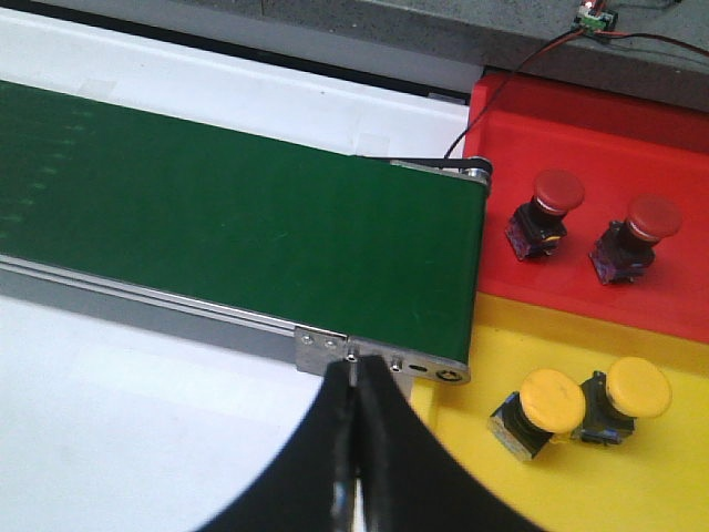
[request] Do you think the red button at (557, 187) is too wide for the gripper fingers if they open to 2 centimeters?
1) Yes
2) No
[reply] 1
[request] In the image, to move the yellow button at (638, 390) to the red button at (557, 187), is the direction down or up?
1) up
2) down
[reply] 1
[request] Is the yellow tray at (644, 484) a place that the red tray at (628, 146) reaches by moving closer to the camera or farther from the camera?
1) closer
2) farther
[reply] 1
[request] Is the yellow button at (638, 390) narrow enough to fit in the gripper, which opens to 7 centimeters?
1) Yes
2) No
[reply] 1
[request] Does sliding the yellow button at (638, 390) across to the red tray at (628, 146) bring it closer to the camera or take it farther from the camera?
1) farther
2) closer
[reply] 1
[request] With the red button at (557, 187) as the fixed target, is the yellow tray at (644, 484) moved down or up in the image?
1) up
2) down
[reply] 1
